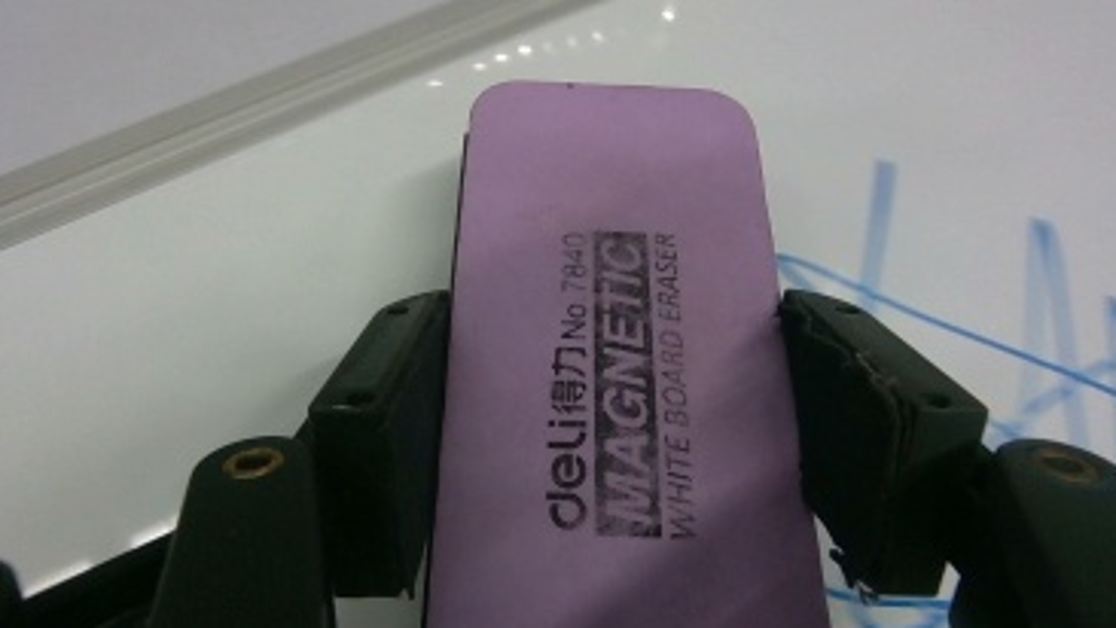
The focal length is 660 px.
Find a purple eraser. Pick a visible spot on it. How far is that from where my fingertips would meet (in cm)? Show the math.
Where the fingertips would meet: at (608, 364), depth: about 11.4 cm
Purple eraser: at (626, 568), depth: about 7.7 cm
Ahead = object depth - fingertip depth = 7.7 - 11.4 = -3.7 cm
Right of the fingertips: about -0.1 cm
Down from the fingertips: about 2.1 cm
Straight-line distance = sqrt(ahead^2 + right^2 + down^2) = sqrt((-3.7)^2 + (-0.1)^2 + 2.1^2) = 4.3 cm
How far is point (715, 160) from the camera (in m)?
0.102
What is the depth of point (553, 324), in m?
0.089
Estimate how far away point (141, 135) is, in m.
0.147
